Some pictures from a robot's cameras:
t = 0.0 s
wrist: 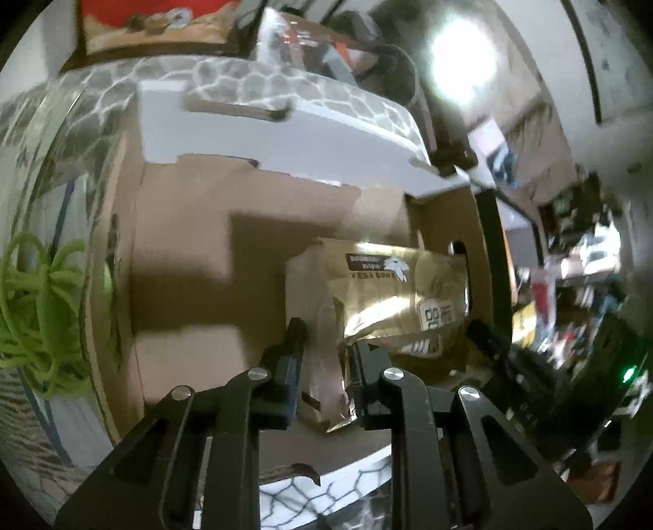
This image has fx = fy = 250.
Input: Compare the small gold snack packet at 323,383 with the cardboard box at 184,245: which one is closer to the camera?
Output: the small gold snack packet
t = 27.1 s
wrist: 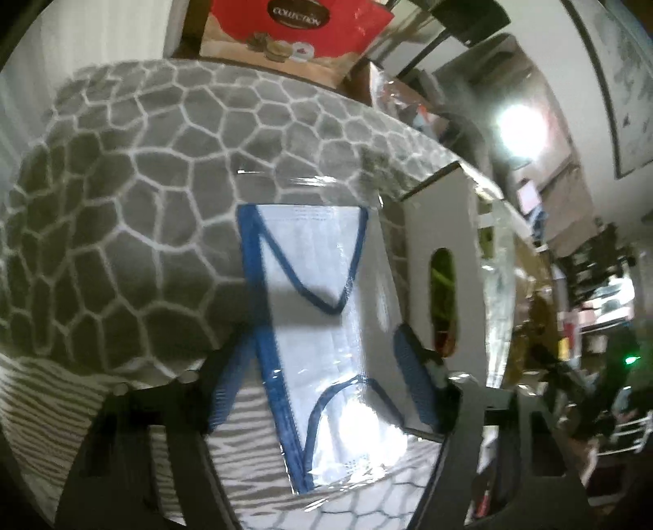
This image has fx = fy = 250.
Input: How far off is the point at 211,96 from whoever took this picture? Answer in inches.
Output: 5.5 inches
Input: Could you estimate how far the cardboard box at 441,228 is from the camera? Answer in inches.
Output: 6.1 inches
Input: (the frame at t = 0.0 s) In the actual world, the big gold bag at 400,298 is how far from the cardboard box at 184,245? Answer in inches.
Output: 4.7 inches
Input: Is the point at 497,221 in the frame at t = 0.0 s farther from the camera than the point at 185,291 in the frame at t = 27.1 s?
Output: yes
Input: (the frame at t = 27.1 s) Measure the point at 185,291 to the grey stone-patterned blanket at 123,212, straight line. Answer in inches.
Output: 2.3 inches
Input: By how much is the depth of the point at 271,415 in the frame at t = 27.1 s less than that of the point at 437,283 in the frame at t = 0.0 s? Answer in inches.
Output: 1.1 inches
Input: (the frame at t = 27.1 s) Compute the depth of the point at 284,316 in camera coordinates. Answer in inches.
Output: 5.1 inches
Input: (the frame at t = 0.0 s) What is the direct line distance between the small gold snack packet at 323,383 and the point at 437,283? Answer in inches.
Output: 3.5 inches
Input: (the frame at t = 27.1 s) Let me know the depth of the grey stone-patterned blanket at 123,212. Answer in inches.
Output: 4.0 inches
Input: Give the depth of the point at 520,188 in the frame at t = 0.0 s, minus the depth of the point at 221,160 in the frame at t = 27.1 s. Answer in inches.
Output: 41.0 inches
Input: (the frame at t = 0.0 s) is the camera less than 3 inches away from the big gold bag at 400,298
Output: no
